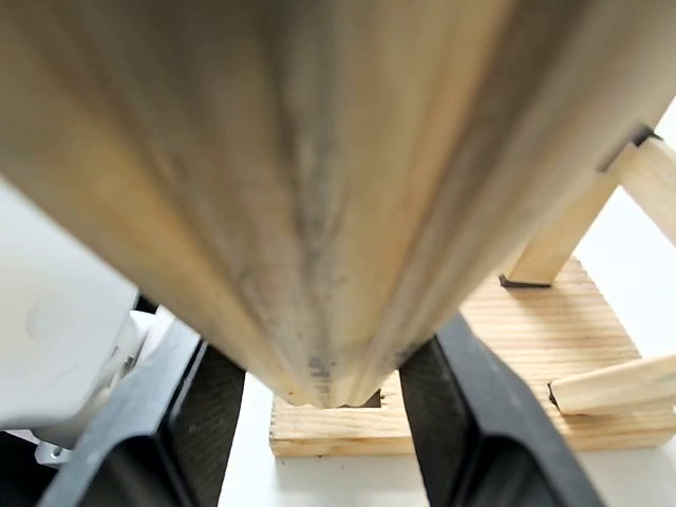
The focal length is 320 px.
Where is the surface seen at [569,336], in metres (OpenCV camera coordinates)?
(0.166, 0.045, 0.225)

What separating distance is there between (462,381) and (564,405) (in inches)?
7.17

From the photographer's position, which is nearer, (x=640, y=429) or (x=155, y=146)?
(x=155, y=146)

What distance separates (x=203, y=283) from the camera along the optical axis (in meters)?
0.054

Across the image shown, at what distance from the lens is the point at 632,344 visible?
8.59 inches

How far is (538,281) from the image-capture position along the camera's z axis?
24.8 centimetres

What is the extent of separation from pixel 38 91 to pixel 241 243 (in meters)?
0.027

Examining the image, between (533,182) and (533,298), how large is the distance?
9.57 inches

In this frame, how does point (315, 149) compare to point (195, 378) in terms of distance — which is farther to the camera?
point (195, 378)

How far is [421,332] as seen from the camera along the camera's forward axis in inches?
2.65

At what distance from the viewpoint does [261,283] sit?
5.4cm

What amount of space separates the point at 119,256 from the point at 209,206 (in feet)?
0.057

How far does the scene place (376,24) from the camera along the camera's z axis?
0.029 m

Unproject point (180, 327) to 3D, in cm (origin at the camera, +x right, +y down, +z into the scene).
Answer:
(-3.4, 1.2, 7.1)

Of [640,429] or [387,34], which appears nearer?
[387,34]

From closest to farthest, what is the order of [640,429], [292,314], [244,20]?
1. [244,20]
2. [292,314]
3. [640,429]

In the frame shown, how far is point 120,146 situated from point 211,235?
0.015 metres

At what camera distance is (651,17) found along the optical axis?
0.092 feet

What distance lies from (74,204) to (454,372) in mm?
67

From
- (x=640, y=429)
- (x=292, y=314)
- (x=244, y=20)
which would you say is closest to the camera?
(x=244, y=20)

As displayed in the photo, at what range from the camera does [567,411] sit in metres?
0.191

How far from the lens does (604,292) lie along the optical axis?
25.4 centimetres

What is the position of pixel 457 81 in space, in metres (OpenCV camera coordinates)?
(0.013, -0.019, 0.033)
